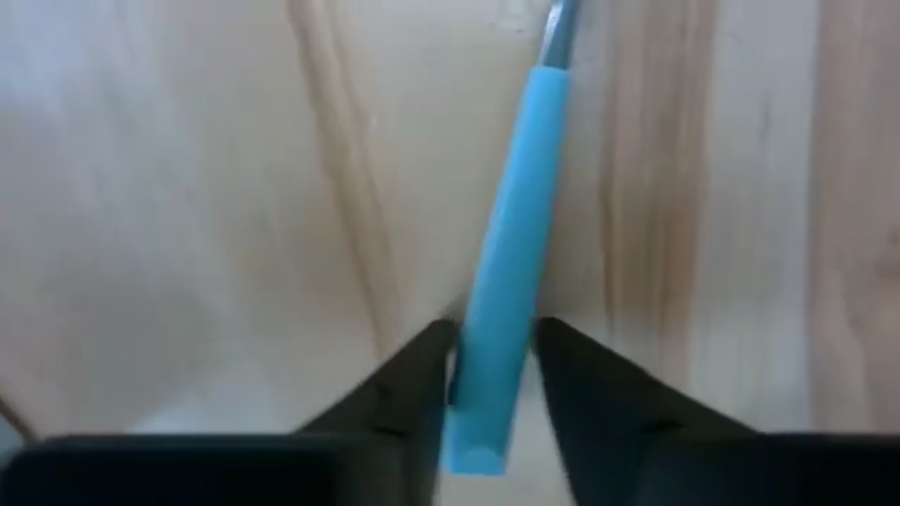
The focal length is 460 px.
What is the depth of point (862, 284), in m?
0.10
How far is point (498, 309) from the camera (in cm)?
9.2
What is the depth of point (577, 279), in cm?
9.8
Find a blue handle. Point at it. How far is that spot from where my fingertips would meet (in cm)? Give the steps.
Where the fingertips would meet: at (496, 336), depth ≈ 11.0 cm
Blue handle: at (508, 279), depth ≈ 9.0 cm
Forward = object depth - fingertip depth = 9.0 - 11.0 = -2.0 cm
Right of the fingertips ≈ 0.1 cm
Down from the fingertips ≈ -1.5 cm
Total distance = sqrt(forward^2 + right^2 + down^2) = sqrt((-2.0)^2 + 0.1^2 + (-1.5)^2) = 2.5 cm
